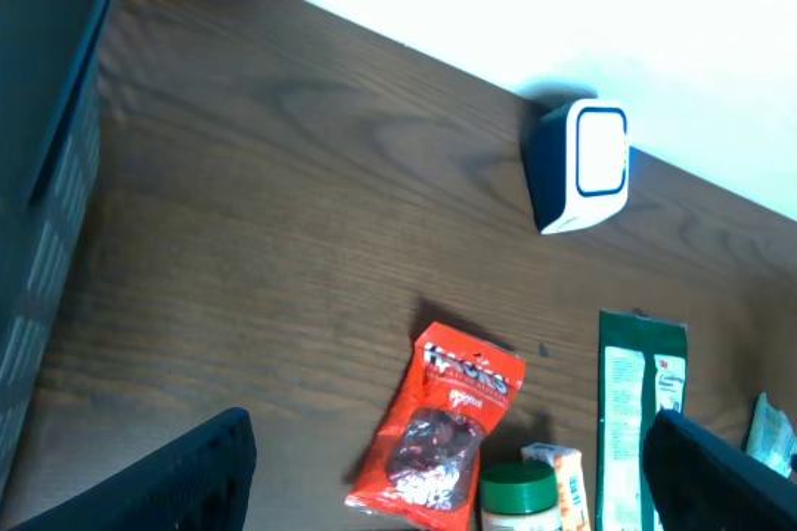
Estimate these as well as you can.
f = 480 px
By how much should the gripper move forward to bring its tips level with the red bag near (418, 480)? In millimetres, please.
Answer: 190 millimetres.
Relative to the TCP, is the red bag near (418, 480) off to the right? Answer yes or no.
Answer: No.
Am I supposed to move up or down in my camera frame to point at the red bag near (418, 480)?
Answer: Down.
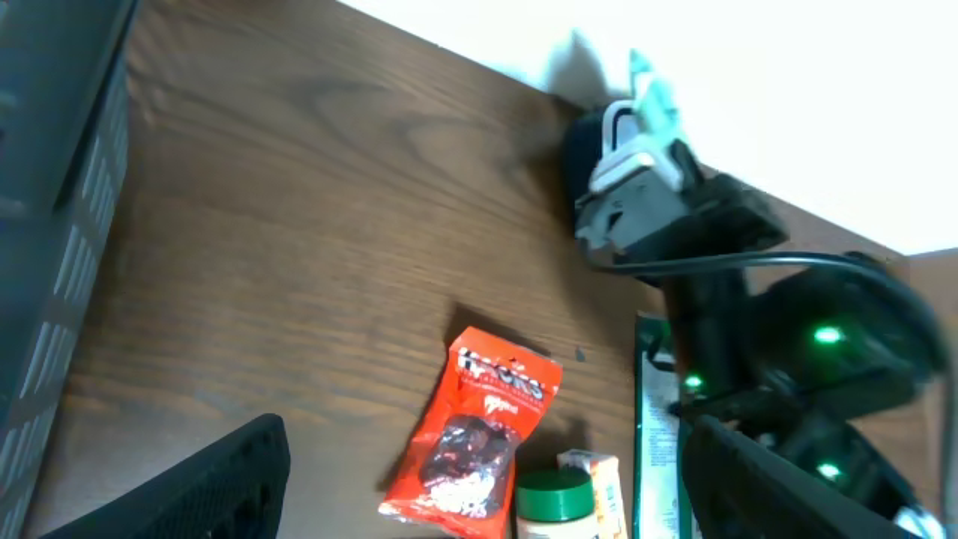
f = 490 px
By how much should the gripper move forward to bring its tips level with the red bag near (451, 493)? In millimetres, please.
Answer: 186 millimetres.
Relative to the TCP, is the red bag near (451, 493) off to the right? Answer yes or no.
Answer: No.
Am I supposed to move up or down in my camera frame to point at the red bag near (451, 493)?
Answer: Down.
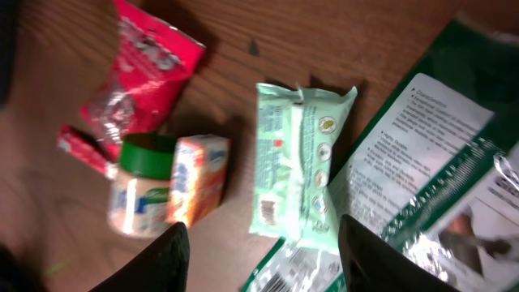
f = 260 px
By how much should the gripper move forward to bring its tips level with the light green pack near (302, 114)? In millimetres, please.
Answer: 117 millimetres.
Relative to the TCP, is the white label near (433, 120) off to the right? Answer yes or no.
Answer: Yes.
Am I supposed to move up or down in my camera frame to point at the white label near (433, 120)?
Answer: Up.
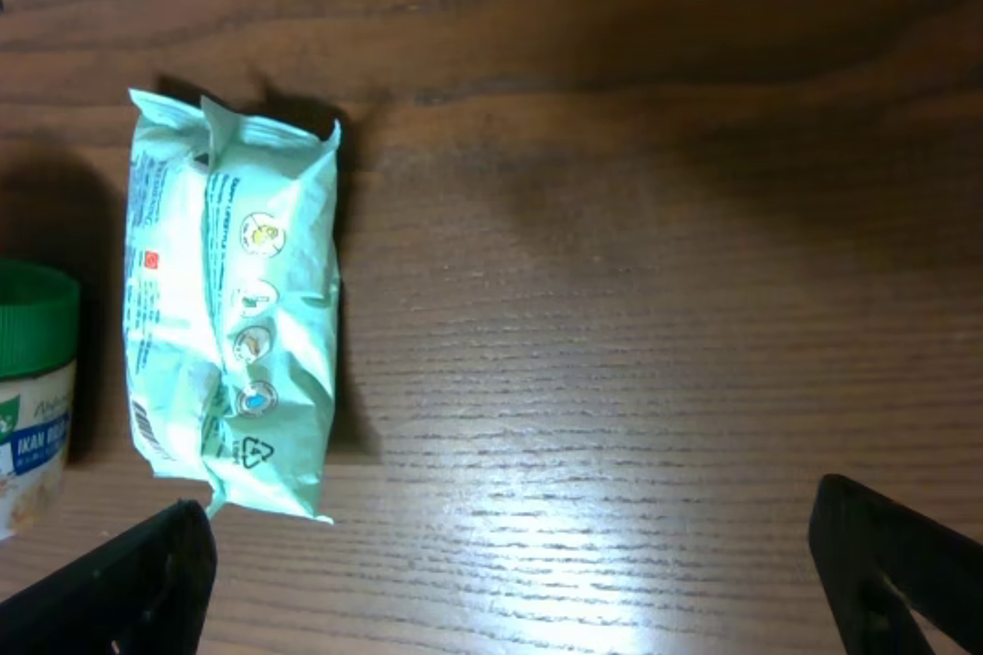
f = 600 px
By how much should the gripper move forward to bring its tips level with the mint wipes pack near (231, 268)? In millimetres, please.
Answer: 86 millimetres.
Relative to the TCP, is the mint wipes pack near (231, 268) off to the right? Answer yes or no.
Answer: No.
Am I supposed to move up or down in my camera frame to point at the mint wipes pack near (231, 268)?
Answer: Up.
